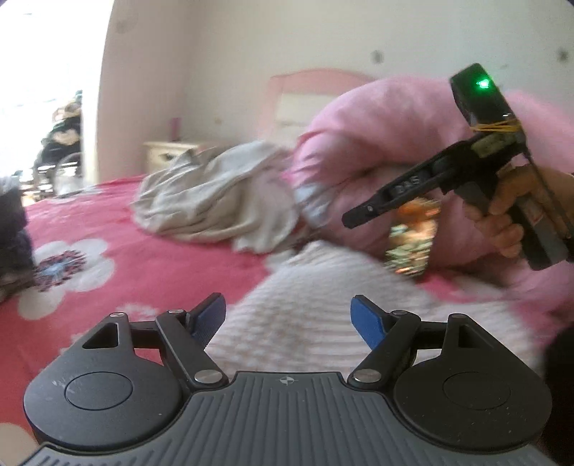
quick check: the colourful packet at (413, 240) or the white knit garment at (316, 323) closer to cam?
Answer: white knit garment
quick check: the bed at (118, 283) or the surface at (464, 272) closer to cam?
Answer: bed at (118, 283)
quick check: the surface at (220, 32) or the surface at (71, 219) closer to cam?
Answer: surface at (71, 219)
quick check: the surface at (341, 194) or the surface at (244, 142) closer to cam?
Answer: surface at (341, 194)
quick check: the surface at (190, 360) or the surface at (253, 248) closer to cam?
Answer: surface at (190, 360)
